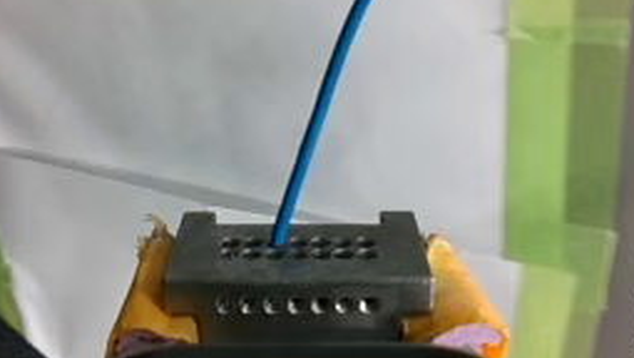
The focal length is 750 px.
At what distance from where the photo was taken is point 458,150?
381 millimetres

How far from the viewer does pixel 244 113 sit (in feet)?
1.402

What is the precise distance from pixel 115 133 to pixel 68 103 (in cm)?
3.8

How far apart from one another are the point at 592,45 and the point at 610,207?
0.080 m

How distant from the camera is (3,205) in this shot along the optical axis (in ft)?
1.771

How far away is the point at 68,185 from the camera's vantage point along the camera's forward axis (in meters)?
0.506

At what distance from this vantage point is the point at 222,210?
18.06 inches

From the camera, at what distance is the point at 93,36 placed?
1.463 ft

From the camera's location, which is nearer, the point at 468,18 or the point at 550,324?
the point at 468,18

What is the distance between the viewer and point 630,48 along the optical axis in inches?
13.02

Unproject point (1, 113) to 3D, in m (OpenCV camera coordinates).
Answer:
(-0.217, -0.045, 0.507)

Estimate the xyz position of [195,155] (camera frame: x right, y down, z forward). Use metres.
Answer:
(-0.075, -0.015, 0.459)

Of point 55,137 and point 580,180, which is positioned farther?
point 55,137

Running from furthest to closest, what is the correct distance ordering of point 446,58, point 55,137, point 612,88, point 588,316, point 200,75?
point 55,137
point 200,75
point 588,316
point 446,58
point 612,88

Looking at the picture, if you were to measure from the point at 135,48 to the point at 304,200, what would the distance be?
13.5cm

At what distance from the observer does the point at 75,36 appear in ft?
1.480

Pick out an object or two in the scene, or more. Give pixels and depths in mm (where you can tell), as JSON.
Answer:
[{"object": "dark grey connector", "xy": [297, 277]}, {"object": "blue cable", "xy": [339, 55]}, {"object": "white paper", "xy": [187, 33], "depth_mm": 418}]

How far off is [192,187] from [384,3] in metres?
0.179
